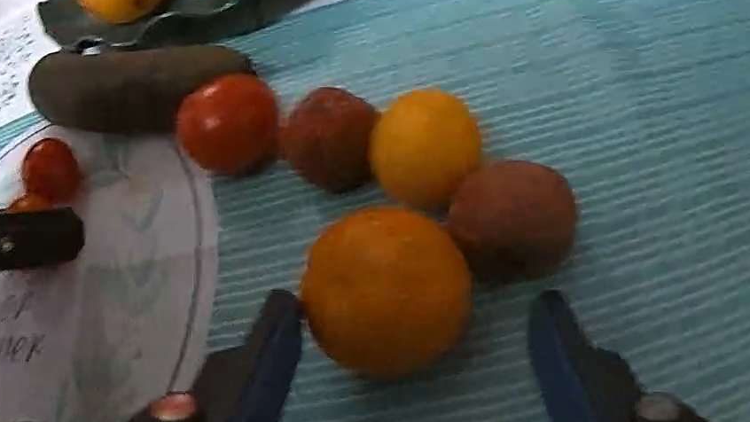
Query: Please check if the red tomato at (227, 124)'s width goes beyond 0.057 m.
Result: No
Query: Checking: how far is the red tomato at (227, 124) from my camera right now? I need it in metres.
Result: About 0.167 m
